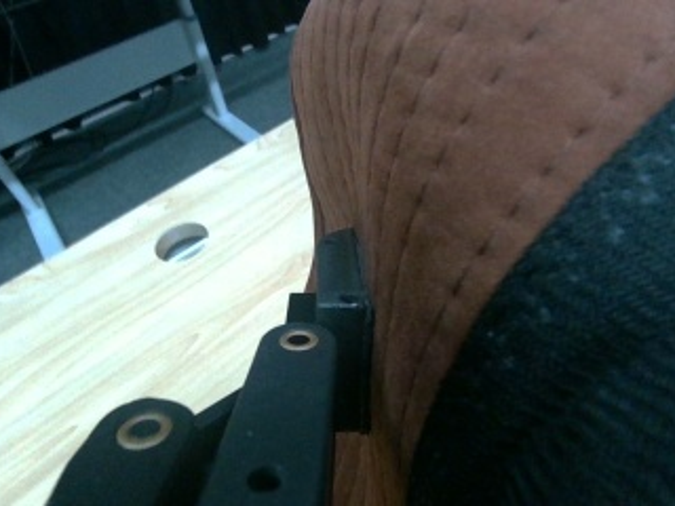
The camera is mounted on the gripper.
What's the depth of pixel (x=199, y=28) in this frame?
(A) 3.36 m
(B) 1.56 m
Answer: B
Would pixel (x=532, y=270) be more than 0.025 m from the camera in this shot?
(A) Yes
(B) No
Answer: A
Which is closer: pixel (x=285, y=157), pixel (x=218, y=87)?
(A) pixel (x=218, y=87)
(B) pixel (x=285, y=157)
Answer: B
Find the depth of pixel (x=87, y=152).
(A) 1.80 m
(B) 0.98 m
(C) 3.32 m
(D) 0.53 m
Answer: A
Give the depth of pixel (x=566, y=176) relative to the camera.
(A) 0.10 m
(B) 0.05 m
Answer: B
Depth to pixel (x=133, y=184), please.
(A) 5.70 m
(B) 3.03 m
(C) 1.61 m
Answer: C
What's the length of the vector from pixel (x=532, y=270) to pixel (x=87, y=152)?
(A) 4.80 m
(B) 3.15 m
(C) 1.36 m
(D) 2.07 m
Answer: D
